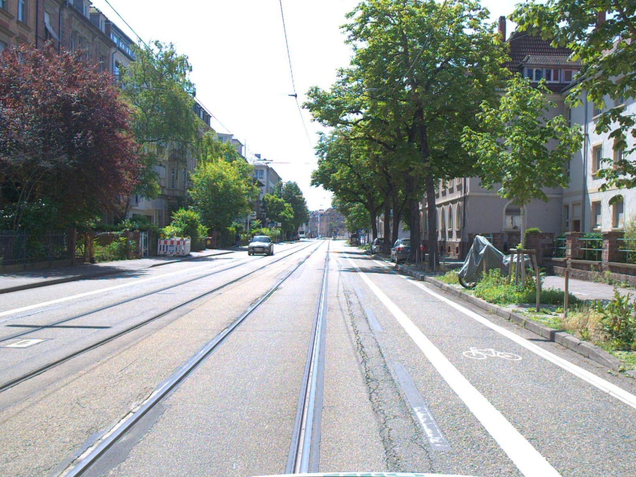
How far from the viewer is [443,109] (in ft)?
97.0

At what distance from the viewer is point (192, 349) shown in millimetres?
8777

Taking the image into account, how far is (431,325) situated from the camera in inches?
454

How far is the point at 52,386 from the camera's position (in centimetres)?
650

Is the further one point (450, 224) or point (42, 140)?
point (450, 224)

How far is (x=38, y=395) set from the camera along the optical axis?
20.2 feet

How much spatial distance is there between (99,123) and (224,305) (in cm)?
1453

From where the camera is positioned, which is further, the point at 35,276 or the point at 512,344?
the point at 35,276

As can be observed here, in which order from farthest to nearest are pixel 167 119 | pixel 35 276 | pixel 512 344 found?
pixel 167 119 → pixel 35 276 → pixel 512 344

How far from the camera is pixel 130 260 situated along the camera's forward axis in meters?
35.1

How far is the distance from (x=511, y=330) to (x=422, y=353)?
10.8ft

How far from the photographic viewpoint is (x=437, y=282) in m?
21.9

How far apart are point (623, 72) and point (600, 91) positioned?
0.49 metres

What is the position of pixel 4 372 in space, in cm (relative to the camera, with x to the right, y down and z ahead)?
(-344, 140, 719)

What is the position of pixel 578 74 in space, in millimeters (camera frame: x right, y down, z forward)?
(4435, -2660, 10773)

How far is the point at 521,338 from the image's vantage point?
10364mm

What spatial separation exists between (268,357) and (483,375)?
8.80 ft

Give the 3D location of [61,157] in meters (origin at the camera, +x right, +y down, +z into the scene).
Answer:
(-9.88, -2.97, 25.05)

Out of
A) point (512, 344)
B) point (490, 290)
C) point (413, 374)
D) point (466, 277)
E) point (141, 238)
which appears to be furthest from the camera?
point (141, 238)

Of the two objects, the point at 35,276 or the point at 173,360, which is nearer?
the point at 173,360

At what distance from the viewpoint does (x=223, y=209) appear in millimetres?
67493

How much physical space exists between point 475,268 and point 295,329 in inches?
379

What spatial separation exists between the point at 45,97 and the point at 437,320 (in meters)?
18.8
